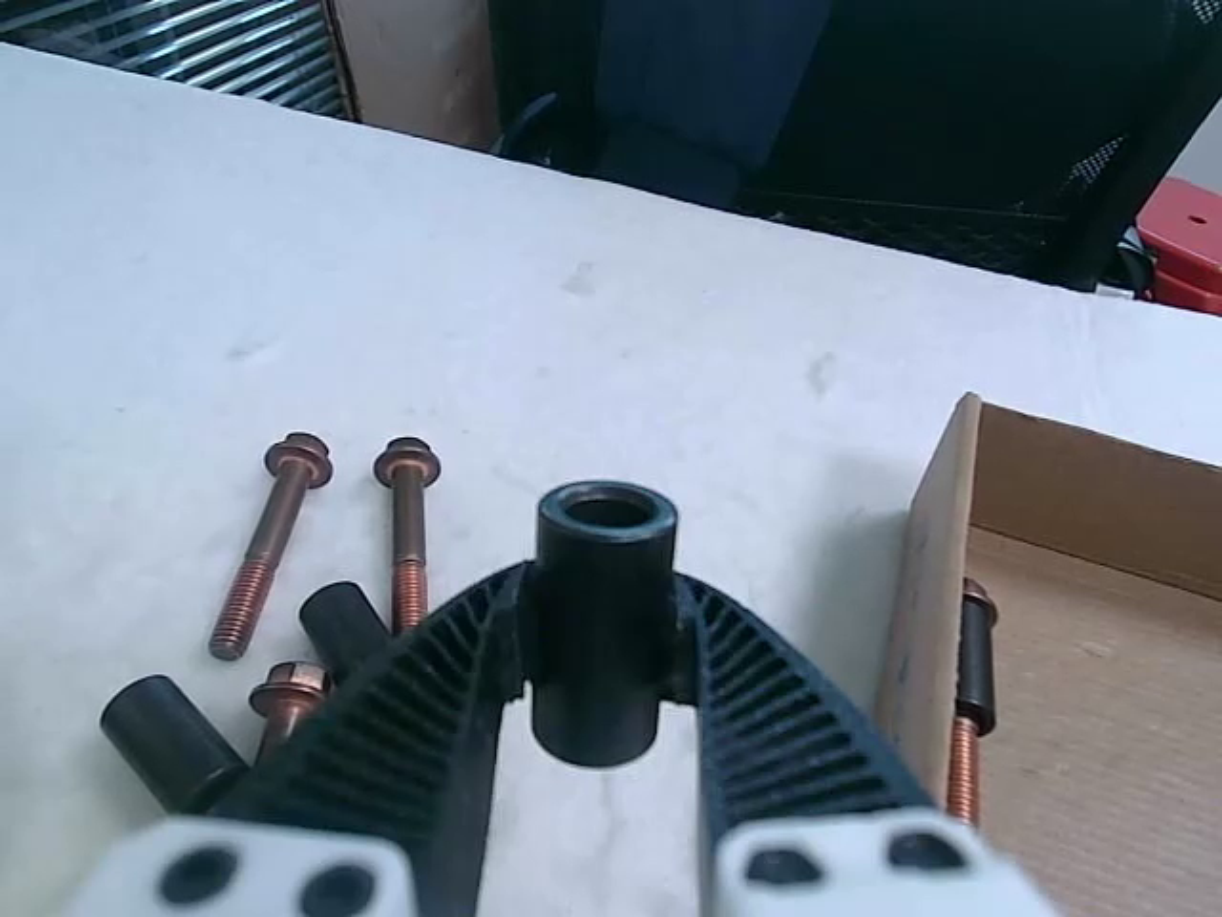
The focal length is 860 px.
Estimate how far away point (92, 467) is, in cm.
26.7
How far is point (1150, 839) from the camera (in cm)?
21.7
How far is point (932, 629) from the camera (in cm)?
20.3
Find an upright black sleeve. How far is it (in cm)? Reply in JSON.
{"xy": [606, 619], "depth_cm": 11.8}
